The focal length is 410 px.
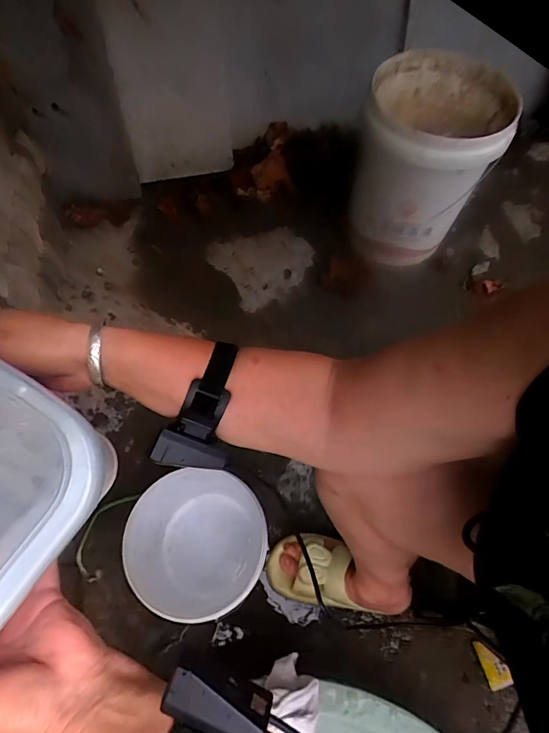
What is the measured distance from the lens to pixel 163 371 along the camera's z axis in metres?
0.348

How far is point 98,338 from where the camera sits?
34.0 centimetres

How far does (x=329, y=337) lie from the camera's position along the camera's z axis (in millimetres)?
1032

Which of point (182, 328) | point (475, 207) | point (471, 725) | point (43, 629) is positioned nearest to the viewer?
point (43, 629)

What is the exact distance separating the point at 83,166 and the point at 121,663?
3.461 feet

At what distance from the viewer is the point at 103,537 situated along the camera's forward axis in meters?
0.785

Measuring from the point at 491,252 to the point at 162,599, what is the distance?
1.100 m

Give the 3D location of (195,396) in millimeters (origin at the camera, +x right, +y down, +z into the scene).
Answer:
(-69, 26, 351)

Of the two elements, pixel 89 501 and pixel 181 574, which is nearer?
pixel 89 501

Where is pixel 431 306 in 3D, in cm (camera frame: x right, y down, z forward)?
(39.0, -15.0, 100.5)

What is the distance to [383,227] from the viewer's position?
0.910 m

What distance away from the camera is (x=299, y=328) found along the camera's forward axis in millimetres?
1022

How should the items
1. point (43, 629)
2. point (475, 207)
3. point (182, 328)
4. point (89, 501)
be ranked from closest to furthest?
1. point (89, 501)
2. point (43, 629)
3. point (182, 328)
4. point (475, 207)

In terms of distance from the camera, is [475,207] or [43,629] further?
[475,207]

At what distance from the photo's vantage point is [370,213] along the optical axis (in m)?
0.921

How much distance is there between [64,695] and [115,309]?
2.768 ft

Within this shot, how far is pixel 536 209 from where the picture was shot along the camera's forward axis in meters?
1.073

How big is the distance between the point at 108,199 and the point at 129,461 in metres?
0.673

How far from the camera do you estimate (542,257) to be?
1.009 metres

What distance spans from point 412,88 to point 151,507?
0.960m

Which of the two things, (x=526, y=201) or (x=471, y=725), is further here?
(x=526, y=201)

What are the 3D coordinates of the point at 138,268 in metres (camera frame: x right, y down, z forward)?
(-0.352, -0.253, 1.048)

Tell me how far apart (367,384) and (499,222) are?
3.217 ft
